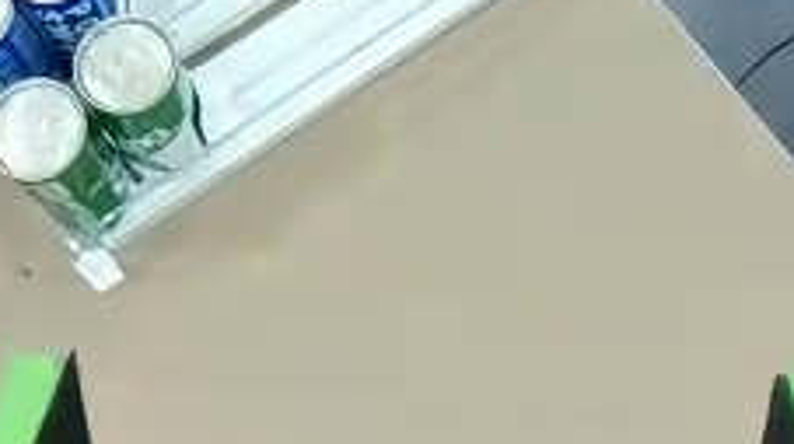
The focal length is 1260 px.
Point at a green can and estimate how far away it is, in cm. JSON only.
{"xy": [43, 141], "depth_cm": 59.2}
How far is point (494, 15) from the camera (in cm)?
76.6
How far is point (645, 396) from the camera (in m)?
0.684
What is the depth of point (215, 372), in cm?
69.0
